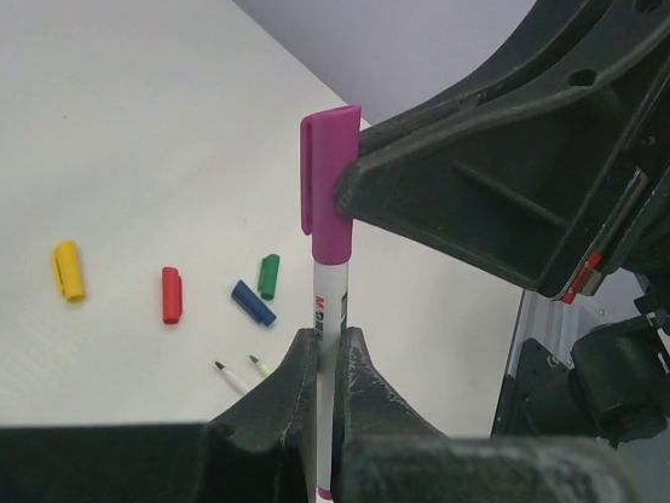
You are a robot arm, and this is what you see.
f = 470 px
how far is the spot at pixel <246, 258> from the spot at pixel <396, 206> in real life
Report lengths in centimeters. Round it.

29 cm

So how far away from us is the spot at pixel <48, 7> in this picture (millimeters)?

450 mm

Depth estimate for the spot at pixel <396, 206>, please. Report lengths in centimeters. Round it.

12 cm

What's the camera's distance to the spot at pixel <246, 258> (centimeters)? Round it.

40 cm

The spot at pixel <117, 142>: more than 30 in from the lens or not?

no

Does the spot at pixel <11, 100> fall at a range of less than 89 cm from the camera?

yes

